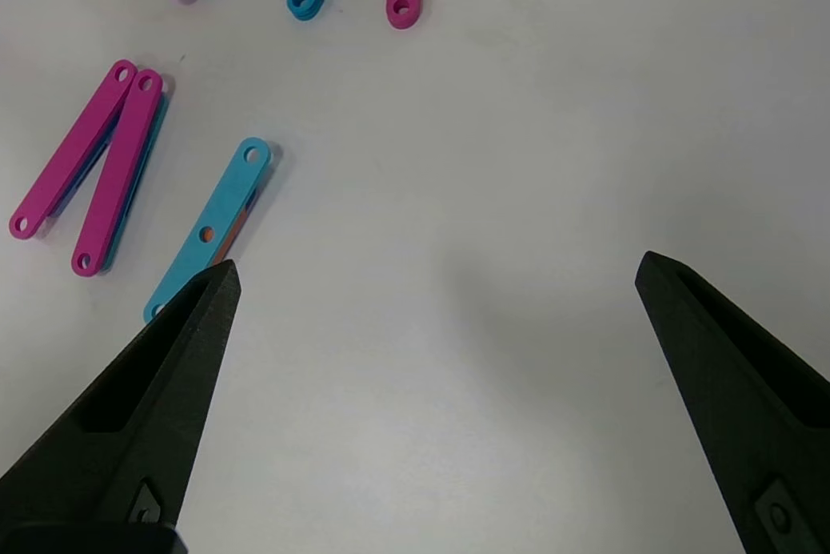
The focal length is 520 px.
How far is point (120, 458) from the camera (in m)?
0.075
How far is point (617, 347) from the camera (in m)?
0.232
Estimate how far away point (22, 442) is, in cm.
31.1
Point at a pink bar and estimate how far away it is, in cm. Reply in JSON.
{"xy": [101, 110], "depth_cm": 31.5}
